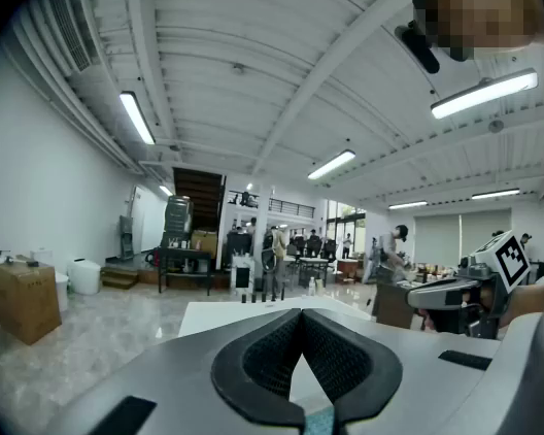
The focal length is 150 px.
the depth at pixel 255,171?
=> 353 cm.
Camera-to-pixel 297,181 range?
=> 413 cm.
From the camera, how far is pixel 199,138?
=> 269 cm.
I'd like to know which is nearer the camera: pixel 301,134 or pixel 177,201.
=> Pixel 301,134.
Give me the range from the camera to pixel 180,296.
=> 251 cm.
Please tell me the depth of pixel 241,99 as seen from the camera.
=> 177 cm.
What is the distance between pixel 241,99 and pixel 255,171, measured point to point?
=> 182 cm.
